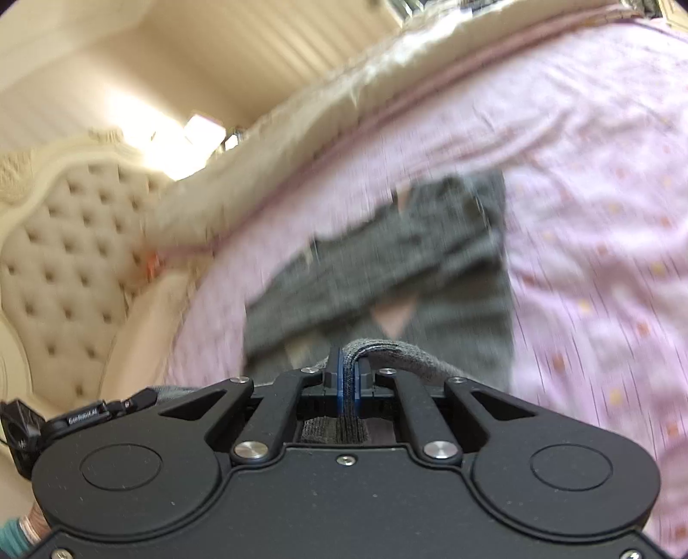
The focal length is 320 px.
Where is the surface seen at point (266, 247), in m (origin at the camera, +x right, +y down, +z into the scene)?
(-0.195, -0.085, 0.742)

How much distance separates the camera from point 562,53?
41.5cm

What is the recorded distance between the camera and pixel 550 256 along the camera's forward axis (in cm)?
27.0

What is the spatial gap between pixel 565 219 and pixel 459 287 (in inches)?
5.50

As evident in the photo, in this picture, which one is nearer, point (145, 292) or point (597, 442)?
point (597, 442)

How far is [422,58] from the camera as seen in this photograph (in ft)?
2.023

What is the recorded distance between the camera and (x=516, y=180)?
13.79 inches

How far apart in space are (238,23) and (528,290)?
2515 mm

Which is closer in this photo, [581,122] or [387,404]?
[387,404]

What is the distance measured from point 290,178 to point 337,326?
0.581m

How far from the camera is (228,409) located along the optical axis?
0.239 ft

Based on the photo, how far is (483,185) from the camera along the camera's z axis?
0.369 metres

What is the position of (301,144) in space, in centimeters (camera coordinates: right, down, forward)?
(-12.6, -36.6, 78.5)

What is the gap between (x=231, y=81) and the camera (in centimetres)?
207.4

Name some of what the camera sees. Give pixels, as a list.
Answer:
- tufted cream headboard [64,257]

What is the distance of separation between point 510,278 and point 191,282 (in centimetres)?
98.0

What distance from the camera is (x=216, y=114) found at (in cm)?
205.7

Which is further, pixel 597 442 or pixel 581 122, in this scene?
pixel 581 122
